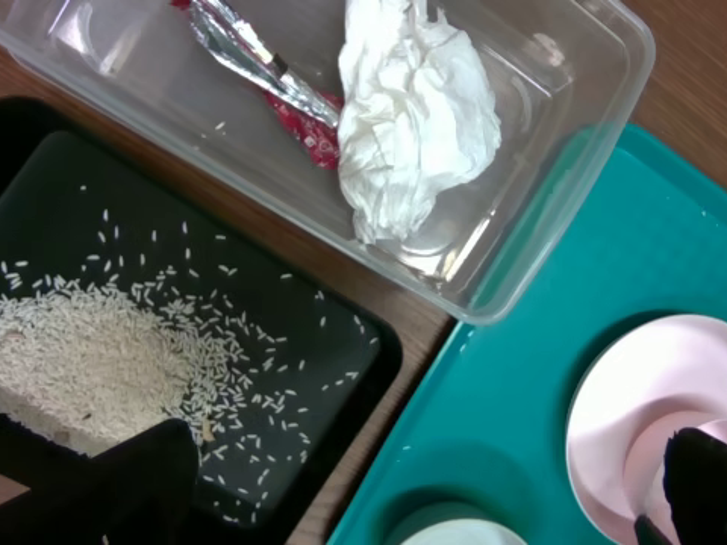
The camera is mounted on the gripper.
**Are the gripper and the white tissue aligned to within 2 inches? Format: JSON**
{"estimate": true}

**Estimate the camera's range to the teal tray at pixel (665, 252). Give it in inches. Format: JSON**
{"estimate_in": 15.1}

**What's the along-axis gap between the gripper tips and the white tissue, in inches? Format: JSON**
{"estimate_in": 9.1}

**can u tell if the teal tray is left or right of gripper
Format: JSON**
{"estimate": "right"}

